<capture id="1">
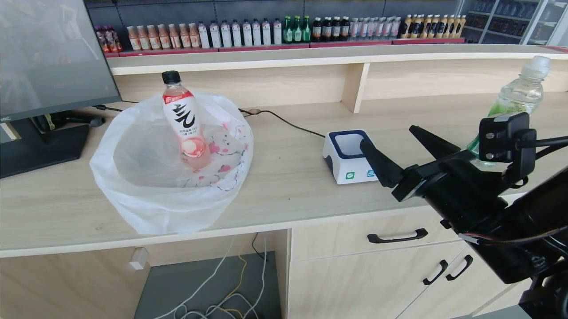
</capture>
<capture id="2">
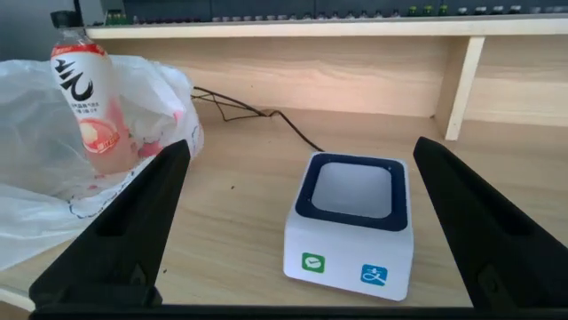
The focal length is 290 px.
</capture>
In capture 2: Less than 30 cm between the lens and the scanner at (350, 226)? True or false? True
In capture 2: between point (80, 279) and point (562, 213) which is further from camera Point (562, 213), it's more distant.
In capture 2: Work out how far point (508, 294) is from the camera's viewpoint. Roughly 7.1 cm from the viewpoint.
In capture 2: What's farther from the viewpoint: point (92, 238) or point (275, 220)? That's point (275, 220).
